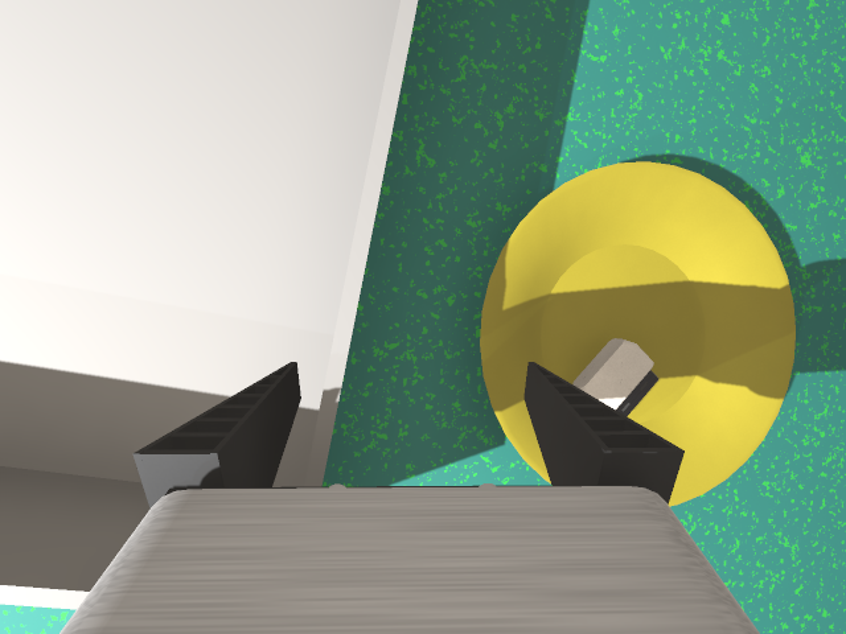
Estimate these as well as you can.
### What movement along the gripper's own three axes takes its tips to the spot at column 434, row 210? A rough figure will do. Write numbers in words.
Right by ten millimetres, up by fifty-nine millimetres and forward by fifty-four millimetres.

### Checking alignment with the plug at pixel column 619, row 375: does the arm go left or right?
Right.

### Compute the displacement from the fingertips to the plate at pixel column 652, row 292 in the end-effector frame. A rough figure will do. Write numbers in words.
Right by one hundred nineteen millimetres, up by nineteen millimetres and forward by fifty-one millimetres.

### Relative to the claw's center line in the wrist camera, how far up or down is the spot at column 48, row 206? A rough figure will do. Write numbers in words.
Up by sixty-four millimetres.

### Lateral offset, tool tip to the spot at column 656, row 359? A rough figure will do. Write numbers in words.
Right by one hundred twenty-one millimetres.

